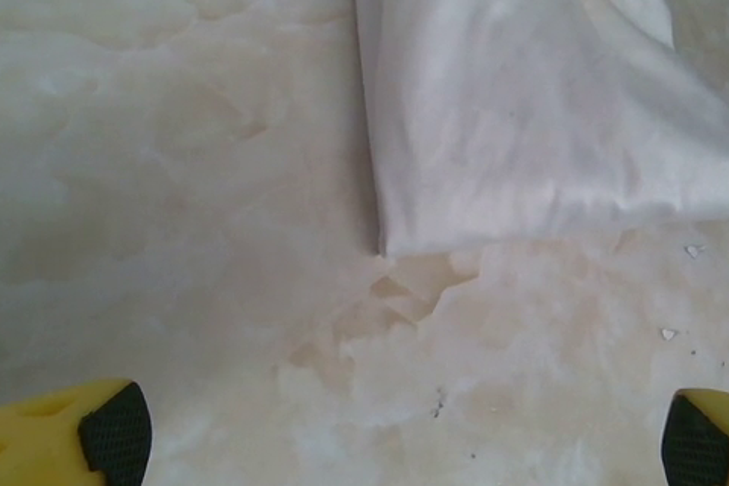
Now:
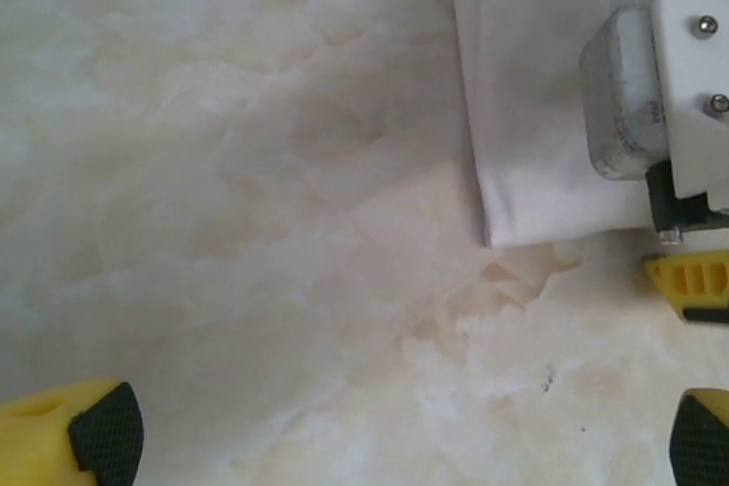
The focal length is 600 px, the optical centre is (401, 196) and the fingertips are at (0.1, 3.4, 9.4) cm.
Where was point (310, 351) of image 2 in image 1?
[167, 387]
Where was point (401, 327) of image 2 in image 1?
[278, 354]
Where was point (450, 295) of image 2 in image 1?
[334, 315]
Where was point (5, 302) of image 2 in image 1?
out of view
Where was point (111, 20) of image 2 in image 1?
out of view
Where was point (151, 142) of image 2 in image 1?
out of view
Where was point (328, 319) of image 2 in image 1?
[191, 348]
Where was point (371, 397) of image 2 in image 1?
[239, 437]
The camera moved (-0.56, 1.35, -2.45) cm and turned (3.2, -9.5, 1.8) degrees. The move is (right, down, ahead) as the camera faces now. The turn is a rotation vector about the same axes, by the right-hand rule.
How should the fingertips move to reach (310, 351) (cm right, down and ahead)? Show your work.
In image 1: (167, 387)
Lens distortion: small
Corrected for the turn = (167, 387) rotated by (-3.2, 9.5, -1.8) degrees = (279, 420)
Parallax in y = 420 - 351 = 69 px
Pixels from centre = 420 - 196 = 224 px
Depth = (focal length × move down - pixels from centre × move ahead) / parallax = (600 × 1.35 - 224 × (-2.45)) / 69 = (810 - (-548.8)) / 69 = 1358.8 / 69 = 19.7 cm
Right of the camera = (x - centre x) × depth / focal length = (310 - 401) × 19.7 / 600 = -3.0 cm
Down from the camera = (y - centre y) × depth / focal length = (351 - 196) × 19.7 / 600 = 5.1 cm
Offset = (right, down, depth) - fingertips = (-3.0, 5.1, 19.7) - (0.1, 3.4, 9.4) = (-3.1, 1.7, 10.3) cm
Would closing now pinch that exact spot? no
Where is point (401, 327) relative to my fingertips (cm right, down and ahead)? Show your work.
In image 1: (278, 354)
Lens distortion: small
Corrected for the turn = (278, 354) rotated by (-3.2, 9.5, -1.8) degrees = (383, 389)
Parallax in y = 389 - 327 = 62 px
Pixels from centre = 389 - 196 = 193 px
Depth = (focal length × move down - pixels from centre × move ahead) / parallax = (600 × 1.35 - 193 × (-2.45)) / 62 = (810 - (-472.85)) / 62 = 1282.85 / 62 = 20.7 cm
Right of the camera = (x - centre x) × depth / focal length = (401 - 401) × 20.7 / 600 = 0.0 cm
Down from the camera = (y - centre y) × depth / focal length = (327 - 196) × 20.7 / 600 = 4.5 cm
Offset = (right, down, depth) - fingertips = (0.0, 4.5, 20.7) - (0.1, 3.4, 9.4) = (-0.1, 1.1, 11.3) cm
Would closing now pinch that exact spot? no
